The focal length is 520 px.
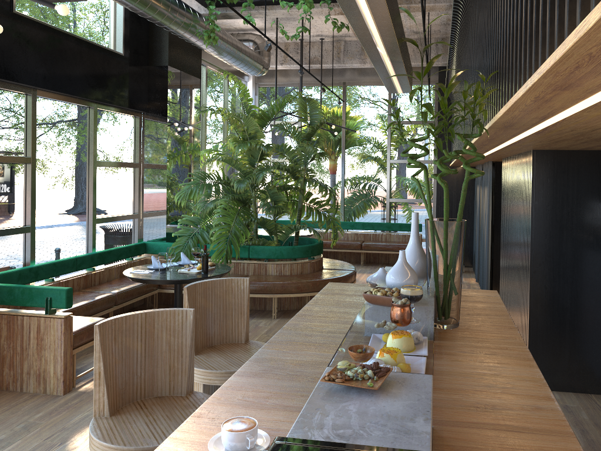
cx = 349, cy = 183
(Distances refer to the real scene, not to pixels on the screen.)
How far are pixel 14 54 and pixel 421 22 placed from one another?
6.15 m

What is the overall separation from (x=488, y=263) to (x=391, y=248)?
313cm

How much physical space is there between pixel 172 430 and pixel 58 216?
14.6 feet

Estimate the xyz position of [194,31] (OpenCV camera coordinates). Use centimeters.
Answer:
(-196, -191, 655)

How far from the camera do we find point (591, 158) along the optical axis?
14.2 feet

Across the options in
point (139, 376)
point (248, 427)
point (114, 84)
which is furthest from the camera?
point (114, 84)

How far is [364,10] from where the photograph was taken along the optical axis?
169 centimetres

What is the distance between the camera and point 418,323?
2040mm

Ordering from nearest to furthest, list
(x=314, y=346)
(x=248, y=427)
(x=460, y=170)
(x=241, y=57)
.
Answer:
(x=248, y=427), (x=314, y=346), (x=241, y=57), (x=460, y=170)

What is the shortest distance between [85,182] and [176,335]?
174 inches

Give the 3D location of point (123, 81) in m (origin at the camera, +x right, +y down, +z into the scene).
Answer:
(-2.90, -1.31, 6.66)

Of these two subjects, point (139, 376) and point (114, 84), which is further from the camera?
point (114, 84)

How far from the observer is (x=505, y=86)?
2.25 meters

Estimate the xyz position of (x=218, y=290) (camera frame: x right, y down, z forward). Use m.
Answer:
(-0.82, 0.67, 3.27)

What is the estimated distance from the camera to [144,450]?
2012 millimetres

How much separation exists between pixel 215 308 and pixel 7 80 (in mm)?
3359

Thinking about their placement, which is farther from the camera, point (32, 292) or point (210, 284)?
point (32, 292)

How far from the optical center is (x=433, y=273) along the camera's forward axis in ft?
8.19

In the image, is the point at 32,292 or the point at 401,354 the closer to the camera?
the point at 401,354

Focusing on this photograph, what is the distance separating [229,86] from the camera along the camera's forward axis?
34.2 ft

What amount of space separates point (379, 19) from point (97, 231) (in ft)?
18.9

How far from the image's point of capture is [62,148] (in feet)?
19.1

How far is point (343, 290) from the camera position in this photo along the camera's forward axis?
330cm
